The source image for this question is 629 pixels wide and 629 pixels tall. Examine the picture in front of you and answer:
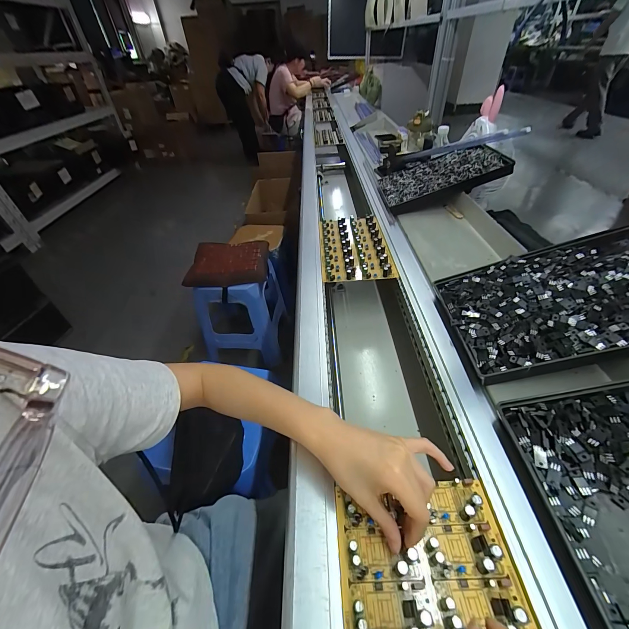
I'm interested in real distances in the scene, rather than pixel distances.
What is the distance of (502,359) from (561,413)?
0.269ft

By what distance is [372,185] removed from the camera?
90.1 centimetres

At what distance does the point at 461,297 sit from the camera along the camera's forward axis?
449mm

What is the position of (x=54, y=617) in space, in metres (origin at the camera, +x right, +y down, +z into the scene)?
(-0.158, 0.185, 0.178)

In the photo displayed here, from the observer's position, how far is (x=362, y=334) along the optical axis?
0.624m

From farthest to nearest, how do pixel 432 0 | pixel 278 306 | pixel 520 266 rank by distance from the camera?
pixel 432 0, pixel 278 306, pixel 520 266

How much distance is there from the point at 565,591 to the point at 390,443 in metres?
0.167

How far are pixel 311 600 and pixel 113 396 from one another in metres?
0.239

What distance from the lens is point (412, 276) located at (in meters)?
0.556

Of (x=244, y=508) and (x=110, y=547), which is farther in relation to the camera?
(x=244, y=508)

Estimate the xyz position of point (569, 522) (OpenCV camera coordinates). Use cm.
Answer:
(22.2, 18.1, 25.5)

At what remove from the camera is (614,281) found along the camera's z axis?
1.239ft

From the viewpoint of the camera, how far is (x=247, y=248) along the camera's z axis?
121.1 centimetres

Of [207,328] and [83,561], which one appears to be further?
[207,328]

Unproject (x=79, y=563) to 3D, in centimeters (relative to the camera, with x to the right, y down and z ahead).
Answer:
(-17.0, 18.0, 21.2)

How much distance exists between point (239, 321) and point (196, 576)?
1.277 m

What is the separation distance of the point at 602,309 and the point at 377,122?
137.7cm

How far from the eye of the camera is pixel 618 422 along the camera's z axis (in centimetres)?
28.5

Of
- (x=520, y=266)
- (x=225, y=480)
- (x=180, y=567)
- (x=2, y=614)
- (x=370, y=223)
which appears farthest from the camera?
(x=370, y=223)

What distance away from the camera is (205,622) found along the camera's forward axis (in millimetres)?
334

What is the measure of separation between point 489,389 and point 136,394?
1.322 feet

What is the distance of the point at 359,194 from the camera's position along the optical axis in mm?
1293

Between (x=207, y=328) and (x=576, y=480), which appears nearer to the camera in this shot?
(x=576, y=480)
